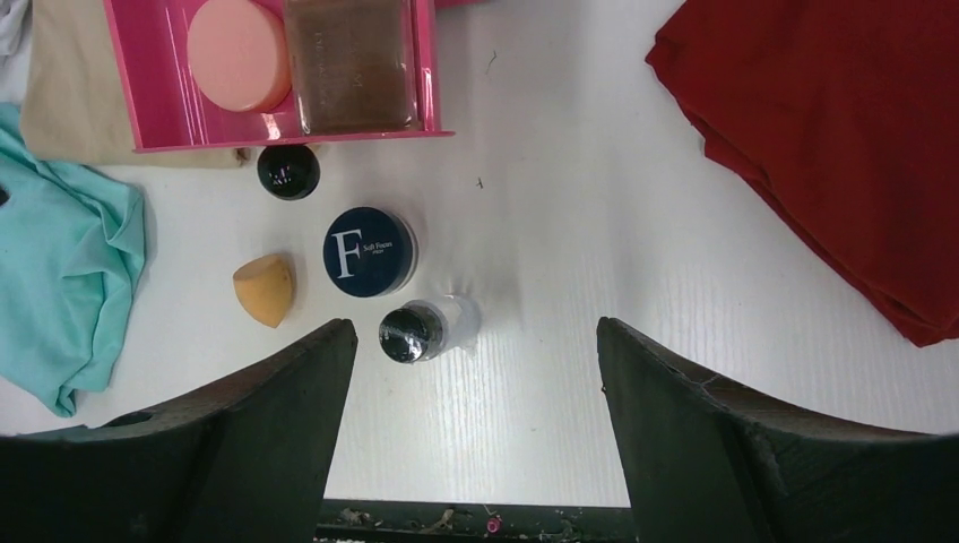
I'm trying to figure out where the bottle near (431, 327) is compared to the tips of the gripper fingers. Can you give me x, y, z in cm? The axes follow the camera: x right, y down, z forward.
(-2.3, 1.2, 11.3)
